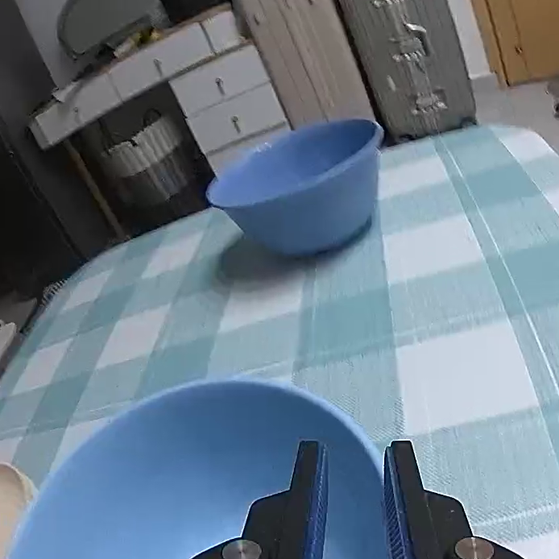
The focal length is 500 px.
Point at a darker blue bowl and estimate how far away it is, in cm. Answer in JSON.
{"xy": [304, 191], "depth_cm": 36.1}
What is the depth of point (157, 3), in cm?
148.1
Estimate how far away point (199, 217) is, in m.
0.632
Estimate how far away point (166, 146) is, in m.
1.705
